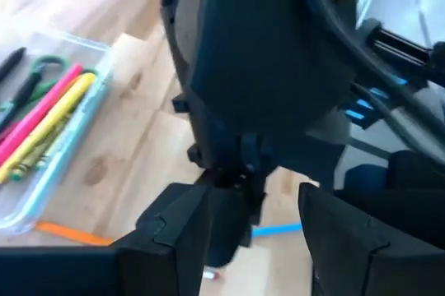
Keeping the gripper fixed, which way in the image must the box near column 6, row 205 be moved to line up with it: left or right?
right
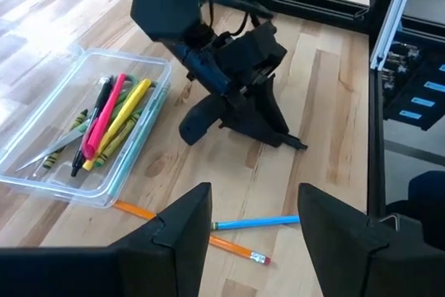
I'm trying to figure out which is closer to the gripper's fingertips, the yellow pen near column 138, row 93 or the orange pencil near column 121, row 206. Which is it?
orange pencil
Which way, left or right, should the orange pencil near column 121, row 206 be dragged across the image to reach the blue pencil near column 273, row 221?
right
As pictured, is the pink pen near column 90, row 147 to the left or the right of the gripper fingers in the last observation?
left
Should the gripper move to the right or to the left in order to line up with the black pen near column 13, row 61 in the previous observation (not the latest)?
left
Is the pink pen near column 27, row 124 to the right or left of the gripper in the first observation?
left
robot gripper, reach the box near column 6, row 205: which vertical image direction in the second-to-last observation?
down
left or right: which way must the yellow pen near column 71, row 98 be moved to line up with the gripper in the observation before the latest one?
right
